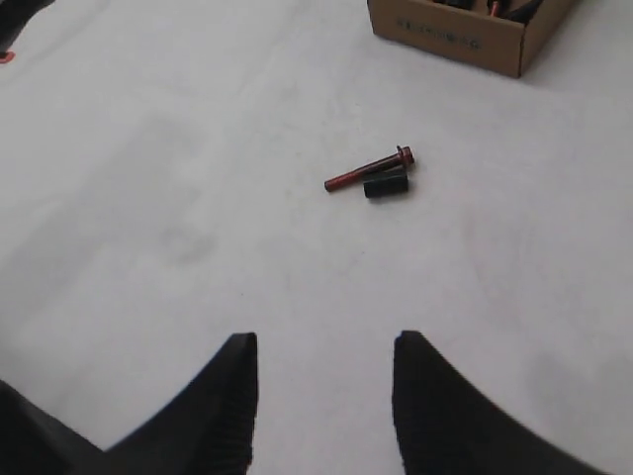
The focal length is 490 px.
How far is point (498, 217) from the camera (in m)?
0.344
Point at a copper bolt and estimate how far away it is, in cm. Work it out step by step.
Position in the image: (403, 158)
Endpoints: (325, 182), (412, 154)
Apparent span = sqrt((412 - 325)**2 + (182 - 154)**2) = 91 px
True span ~ 7.0 cm
Depth = focal length * true span / apparent span = 490 * 7.0 / 91 = 37.7 cm
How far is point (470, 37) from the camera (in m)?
0.397
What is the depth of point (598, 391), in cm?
27.6
